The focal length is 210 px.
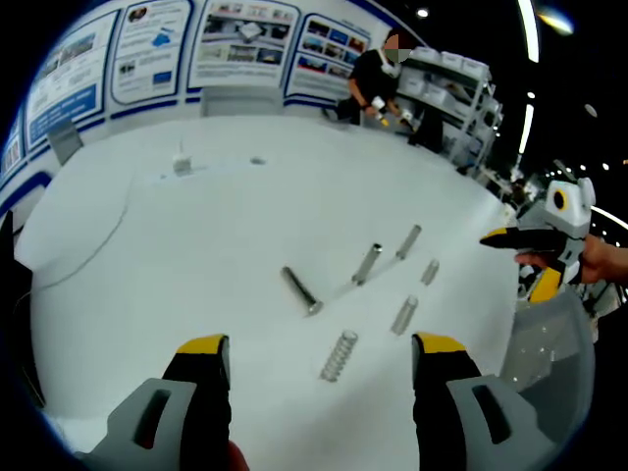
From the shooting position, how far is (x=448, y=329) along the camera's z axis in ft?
0.707

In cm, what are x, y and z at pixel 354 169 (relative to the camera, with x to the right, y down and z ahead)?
(9.9, -18.9, 52.7)

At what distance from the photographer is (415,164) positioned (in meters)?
0.807

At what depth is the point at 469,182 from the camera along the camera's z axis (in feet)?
3.443

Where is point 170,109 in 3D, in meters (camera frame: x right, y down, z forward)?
(-1.324, -1.176, 1.239)

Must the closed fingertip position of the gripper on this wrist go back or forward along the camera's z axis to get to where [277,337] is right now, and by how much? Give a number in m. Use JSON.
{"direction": "forward", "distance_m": 0.057}

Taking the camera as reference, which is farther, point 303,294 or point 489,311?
point 489,311

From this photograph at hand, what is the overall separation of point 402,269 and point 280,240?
17.6 centimetres

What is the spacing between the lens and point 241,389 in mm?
129

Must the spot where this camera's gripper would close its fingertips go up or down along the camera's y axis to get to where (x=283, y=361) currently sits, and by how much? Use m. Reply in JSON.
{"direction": "down", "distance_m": 0.046}

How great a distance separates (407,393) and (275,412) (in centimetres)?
12.5

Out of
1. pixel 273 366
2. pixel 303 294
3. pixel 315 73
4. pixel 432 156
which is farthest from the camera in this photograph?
pixel 315 73

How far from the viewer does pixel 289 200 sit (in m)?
0.339

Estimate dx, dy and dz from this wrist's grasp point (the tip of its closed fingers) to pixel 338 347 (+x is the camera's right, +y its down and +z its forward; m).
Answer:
(0.016, 0.043, 0.062)

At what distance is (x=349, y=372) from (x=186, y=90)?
7.051 feet

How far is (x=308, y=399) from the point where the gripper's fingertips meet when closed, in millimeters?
77

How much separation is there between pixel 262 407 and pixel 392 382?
0.122m

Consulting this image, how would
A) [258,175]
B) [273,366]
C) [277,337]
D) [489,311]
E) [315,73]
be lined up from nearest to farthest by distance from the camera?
[273,366], [277,337], [489,311], [258,175], [315,73]

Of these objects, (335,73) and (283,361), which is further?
(335,73)

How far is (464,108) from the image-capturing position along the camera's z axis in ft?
7.554

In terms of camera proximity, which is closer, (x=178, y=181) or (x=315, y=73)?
(x=178, y=181)

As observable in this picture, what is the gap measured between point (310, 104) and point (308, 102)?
0.041m

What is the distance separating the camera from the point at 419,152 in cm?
114.2

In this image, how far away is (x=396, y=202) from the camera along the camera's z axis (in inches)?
17.37

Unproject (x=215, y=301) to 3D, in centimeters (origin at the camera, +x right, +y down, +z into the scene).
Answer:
(-10.0, 6.0, 18.1)

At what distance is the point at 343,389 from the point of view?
14.8 centimetres

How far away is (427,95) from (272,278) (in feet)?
9.013
